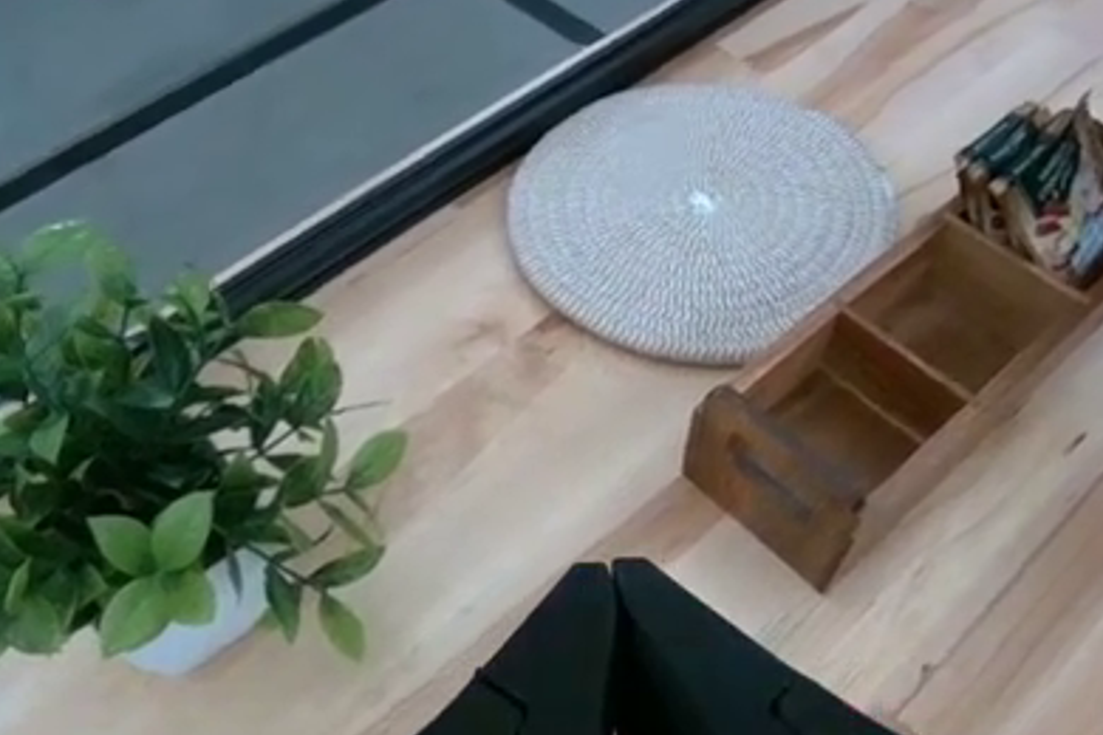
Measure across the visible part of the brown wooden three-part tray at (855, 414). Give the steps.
Physical size ≈ 8.4 cm
Opposite edges: (872, 265), (1013, 412)
Apparent size = √((1013 − 872)² + (412 − 265)²) = 204 px
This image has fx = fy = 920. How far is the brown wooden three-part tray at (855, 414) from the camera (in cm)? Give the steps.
Depth = focal length × physical size / apparent size = 920 × 8.4 / 204 = 37.9 cm
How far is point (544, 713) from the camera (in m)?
0.07
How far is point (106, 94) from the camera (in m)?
1.90
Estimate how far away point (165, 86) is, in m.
1.91
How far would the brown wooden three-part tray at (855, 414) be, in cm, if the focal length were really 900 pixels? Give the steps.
Depth = focal length × physical size / apparent size = 900 × 8.4 / 204 = 37.1 cm
